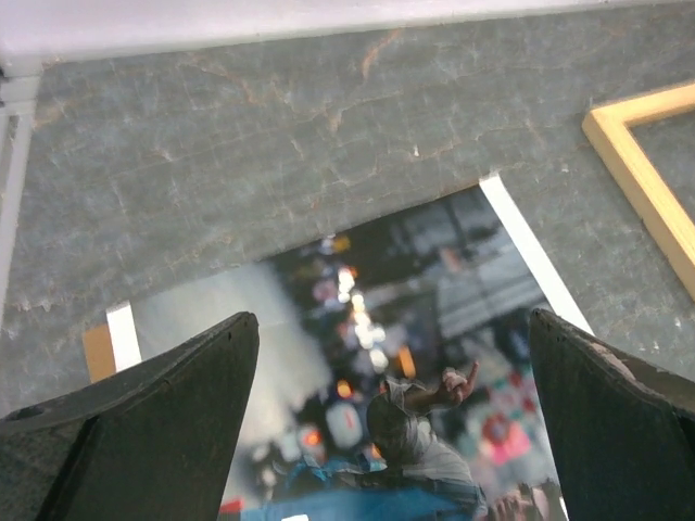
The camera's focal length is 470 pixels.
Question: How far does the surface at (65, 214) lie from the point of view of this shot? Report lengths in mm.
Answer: Close to 370 millimeters.

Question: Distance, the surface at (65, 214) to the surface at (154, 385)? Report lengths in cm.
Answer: About 33.2 centimeters apart.

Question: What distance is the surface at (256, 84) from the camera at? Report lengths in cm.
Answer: Somewhere near 42.1 centimeters.

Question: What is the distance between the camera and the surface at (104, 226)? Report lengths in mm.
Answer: It's roughly 364 millimeters from the lens.

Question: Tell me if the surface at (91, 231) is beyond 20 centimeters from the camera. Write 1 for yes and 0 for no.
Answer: 1

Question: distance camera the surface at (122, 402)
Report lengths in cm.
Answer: The surface at (122, 402) sits about 8.4 centimeters away.

